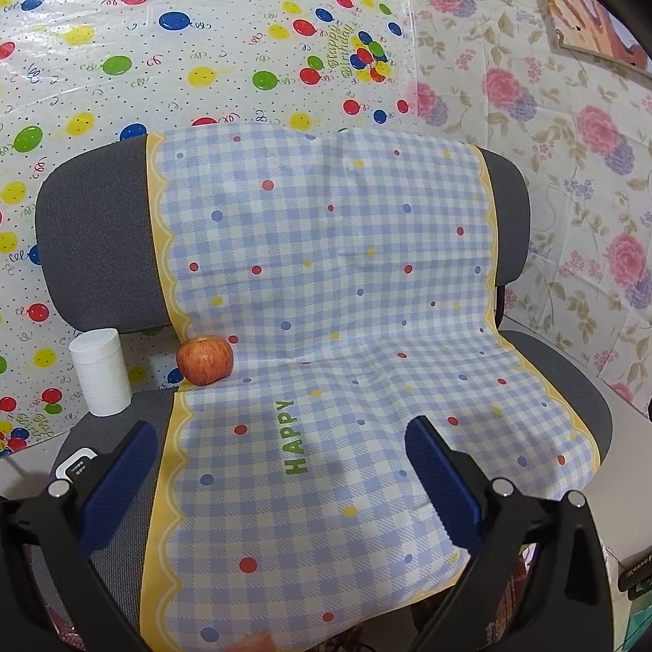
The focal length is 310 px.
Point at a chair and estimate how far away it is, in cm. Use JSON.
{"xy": [101, 251], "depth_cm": 35.3}
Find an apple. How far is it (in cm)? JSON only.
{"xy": [205, 360], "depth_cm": 41.2}
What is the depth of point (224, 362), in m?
0.43
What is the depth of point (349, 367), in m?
0.45
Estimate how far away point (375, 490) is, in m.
0.26
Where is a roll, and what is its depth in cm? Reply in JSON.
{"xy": [101, 371], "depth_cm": 35.0}
